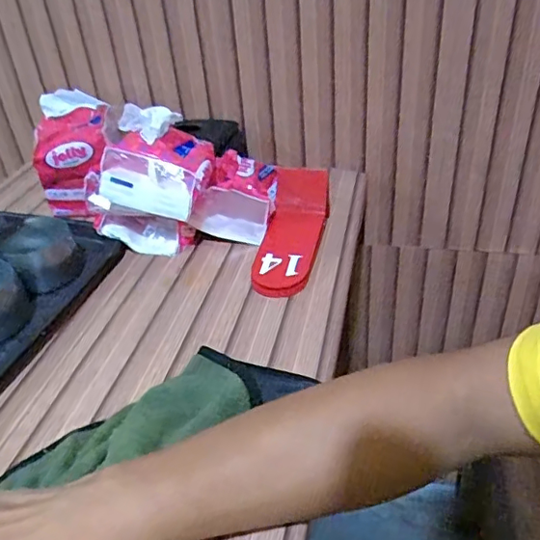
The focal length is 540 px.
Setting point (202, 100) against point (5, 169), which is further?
point (5, 169)

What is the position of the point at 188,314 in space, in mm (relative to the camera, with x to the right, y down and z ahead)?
(-81, 44, 535)

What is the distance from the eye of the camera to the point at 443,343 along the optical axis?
2.965ft

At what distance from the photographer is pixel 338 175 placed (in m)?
0.74

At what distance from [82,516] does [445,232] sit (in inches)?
26.05

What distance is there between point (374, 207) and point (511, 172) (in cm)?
19.7

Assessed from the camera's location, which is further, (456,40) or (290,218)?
(456,40)

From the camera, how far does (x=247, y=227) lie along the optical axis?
2.062 ft

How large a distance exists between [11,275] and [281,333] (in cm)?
27.4

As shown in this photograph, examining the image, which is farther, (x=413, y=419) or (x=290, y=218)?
(x=290, y=218)

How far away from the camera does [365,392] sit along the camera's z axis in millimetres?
350

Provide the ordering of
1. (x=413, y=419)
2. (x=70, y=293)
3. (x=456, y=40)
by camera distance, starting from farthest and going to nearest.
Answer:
(x=456, y=40)
(x=70, y=293)
(x=413, y=419)

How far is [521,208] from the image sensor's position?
2.609 feet

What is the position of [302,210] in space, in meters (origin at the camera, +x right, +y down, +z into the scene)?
(0.038, -0.069, 0.631)

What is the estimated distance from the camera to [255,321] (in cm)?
51.5

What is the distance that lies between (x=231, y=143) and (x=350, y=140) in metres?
0.17

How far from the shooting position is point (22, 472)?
39.2 cm

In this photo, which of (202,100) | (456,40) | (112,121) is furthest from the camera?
(456,40)

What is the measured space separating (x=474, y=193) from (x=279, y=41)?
0.36m

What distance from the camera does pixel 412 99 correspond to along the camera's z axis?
2.271 feet

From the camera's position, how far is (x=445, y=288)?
867 mm

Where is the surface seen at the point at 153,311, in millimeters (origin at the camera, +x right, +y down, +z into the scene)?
(-117, 42, 547)

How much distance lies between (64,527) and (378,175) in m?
0.62
